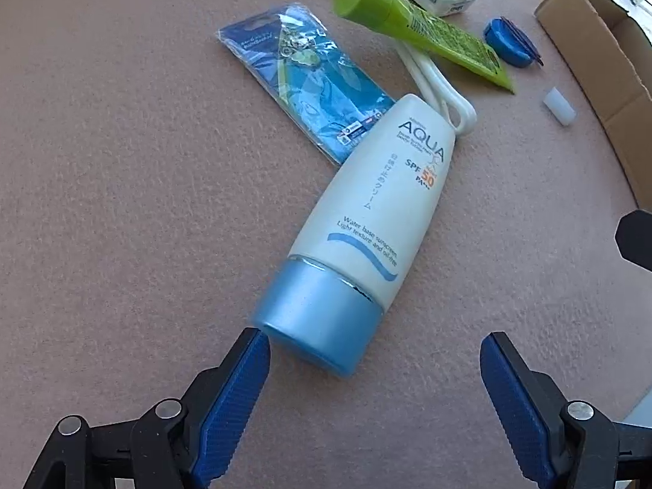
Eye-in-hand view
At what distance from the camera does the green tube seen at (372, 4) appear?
16.5 centimeters

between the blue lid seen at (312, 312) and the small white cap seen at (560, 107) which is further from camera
The small white cap

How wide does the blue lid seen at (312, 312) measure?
4.3 centimeters

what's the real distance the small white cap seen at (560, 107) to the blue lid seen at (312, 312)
25.7 centimeters

